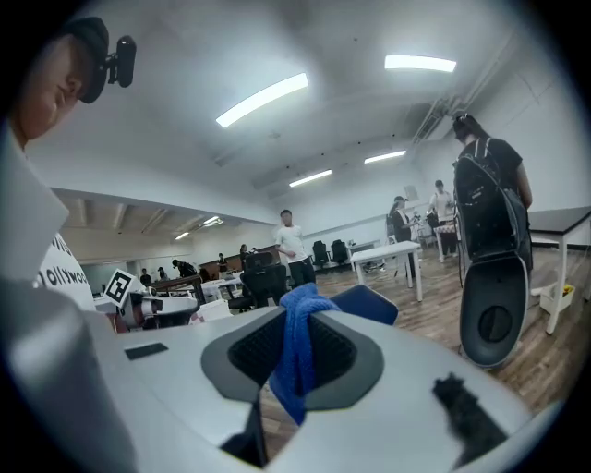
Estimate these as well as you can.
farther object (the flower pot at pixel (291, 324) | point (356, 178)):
Flower pot not visible
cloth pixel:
(298, 356)
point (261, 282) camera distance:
1.44 meters
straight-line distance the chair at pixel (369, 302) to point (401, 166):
5.51 meters
